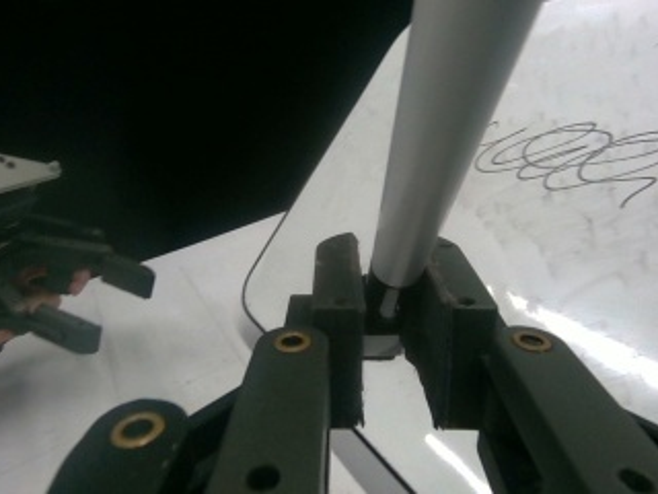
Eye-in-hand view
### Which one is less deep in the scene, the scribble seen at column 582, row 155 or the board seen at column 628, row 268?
the board

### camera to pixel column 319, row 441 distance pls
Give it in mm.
52 millimeters

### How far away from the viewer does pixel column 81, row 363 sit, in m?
0.392 meters

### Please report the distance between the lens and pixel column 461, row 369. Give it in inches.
2.9 inches

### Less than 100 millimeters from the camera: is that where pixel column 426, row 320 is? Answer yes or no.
yes

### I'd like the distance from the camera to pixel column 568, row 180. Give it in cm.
22.2 centimeters

